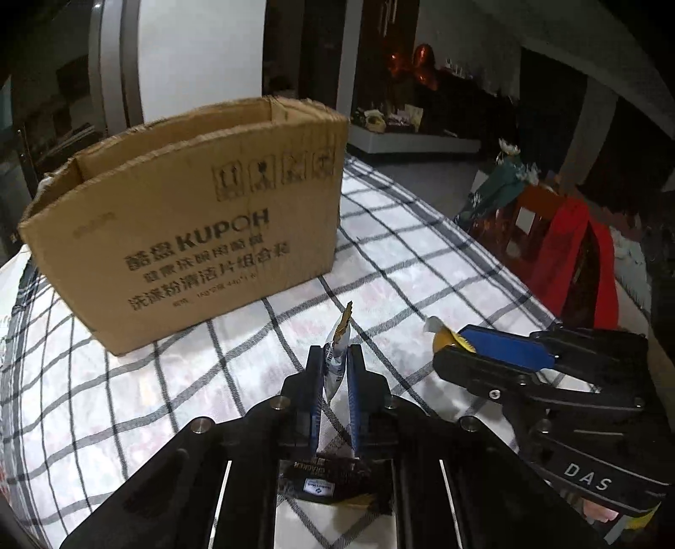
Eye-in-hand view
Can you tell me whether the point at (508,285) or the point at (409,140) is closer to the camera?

the point at (508,285)

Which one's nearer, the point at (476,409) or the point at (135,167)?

the point at (135,167)

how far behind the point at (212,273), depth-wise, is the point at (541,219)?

24.3 cm

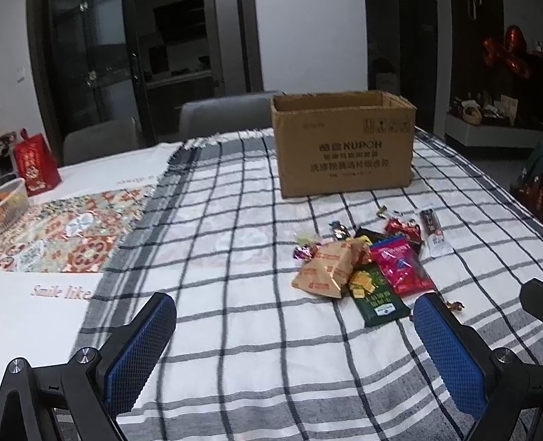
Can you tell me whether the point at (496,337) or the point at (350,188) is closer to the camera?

the point at (496,337)

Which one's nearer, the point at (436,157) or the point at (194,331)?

the point at (194,331)

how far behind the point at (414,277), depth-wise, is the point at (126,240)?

15.5 cm

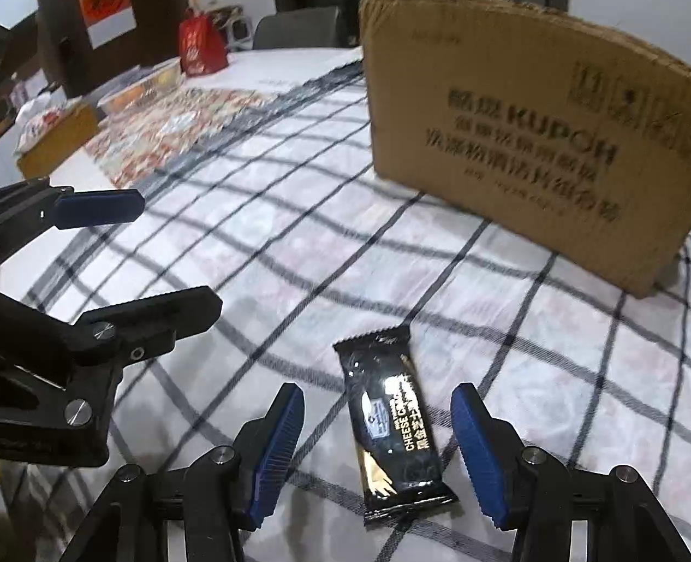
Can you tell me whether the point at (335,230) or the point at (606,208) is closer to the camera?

the point at (606,208)

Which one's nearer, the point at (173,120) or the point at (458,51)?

the point at (458,51)

